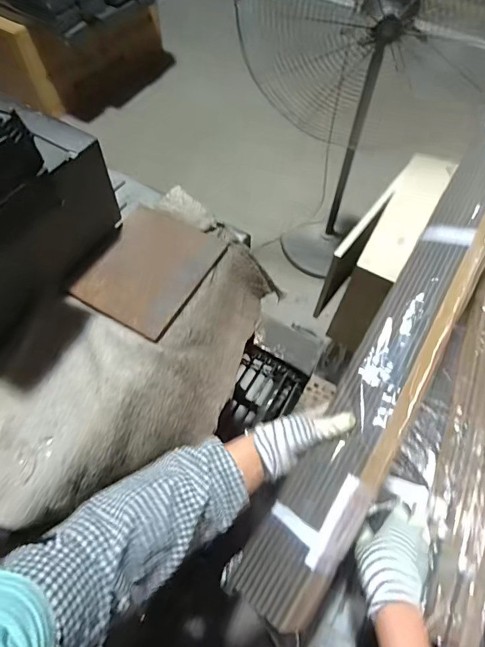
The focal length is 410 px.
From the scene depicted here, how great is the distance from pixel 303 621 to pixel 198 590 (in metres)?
0.92

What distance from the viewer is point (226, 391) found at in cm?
61.5

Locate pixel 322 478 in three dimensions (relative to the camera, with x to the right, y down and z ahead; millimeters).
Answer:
(100, 190, 527)

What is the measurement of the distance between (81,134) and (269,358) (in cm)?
57.8

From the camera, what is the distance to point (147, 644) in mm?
1188

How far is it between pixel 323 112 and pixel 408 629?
1435 mm

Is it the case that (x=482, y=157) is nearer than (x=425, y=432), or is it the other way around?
(x=482, y=157)

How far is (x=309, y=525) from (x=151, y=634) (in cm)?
97.1

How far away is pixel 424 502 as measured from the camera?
651 millimetres

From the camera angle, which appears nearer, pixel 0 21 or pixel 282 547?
pixel 282 547

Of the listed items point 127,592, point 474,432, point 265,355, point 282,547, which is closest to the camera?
point 127,592

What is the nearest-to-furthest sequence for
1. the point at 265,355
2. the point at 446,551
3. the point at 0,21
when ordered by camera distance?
the point at 446,551 → the point at 265,355 → the point at 0,21

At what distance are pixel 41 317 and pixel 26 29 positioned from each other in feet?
6.73

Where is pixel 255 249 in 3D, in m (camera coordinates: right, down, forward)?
(0.064, -0.363, 1.955)

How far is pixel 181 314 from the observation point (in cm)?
62.3

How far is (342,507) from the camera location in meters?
0.49

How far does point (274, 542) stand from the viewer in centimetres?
51.5

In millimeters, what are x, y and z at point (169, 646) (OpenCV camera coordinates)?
(-198, 874, 1212)

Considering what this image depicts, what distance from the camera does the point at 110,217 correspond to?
0.67 metres

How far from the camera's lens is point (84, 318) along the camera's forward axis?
2.030 feet

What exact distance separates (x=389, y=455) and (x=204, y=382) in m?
0.27

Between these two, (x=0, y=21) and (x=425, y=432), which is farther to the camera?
(x=0, y=21)

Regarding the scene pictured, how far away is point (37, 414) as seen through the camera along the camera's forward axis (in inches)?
21.92
